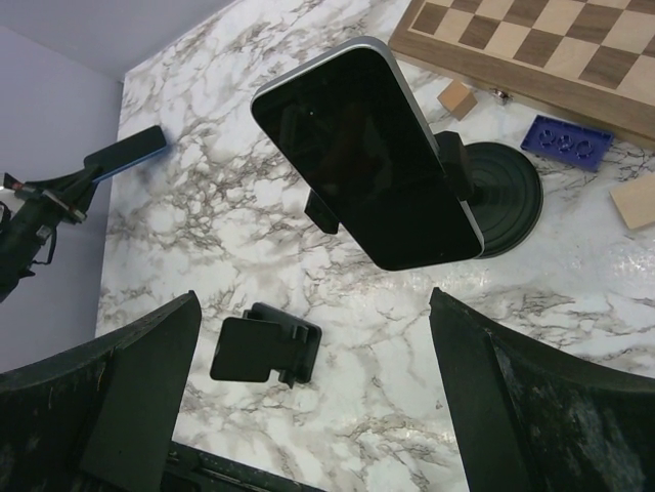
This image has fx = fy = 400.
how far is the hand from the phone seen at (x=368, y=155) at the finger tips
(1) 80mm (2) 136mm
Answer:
1
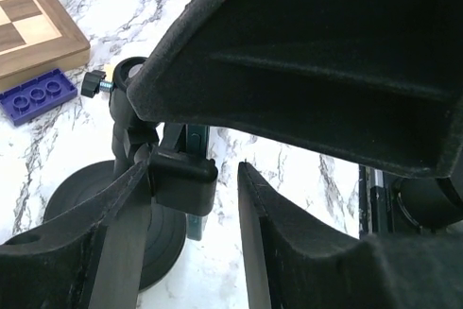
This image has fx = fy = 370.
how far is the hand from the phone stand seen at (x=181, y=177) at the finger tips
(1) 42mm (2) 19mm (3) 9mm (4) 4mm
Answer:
2
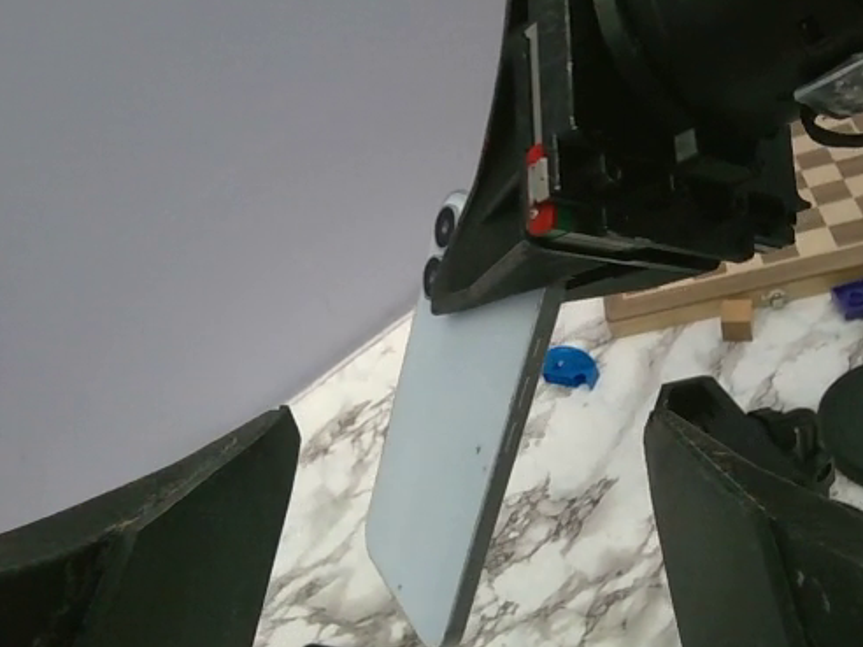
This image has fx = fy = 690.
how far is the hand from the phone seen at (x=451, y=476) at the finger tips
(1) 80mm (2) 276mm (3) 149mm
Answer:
1
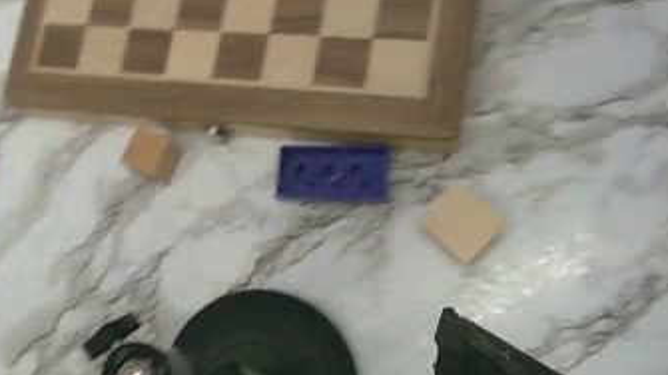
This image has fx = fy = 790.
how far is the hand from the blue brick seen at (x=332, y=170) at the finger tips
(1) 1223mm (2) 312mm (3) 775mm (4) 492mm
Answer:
2
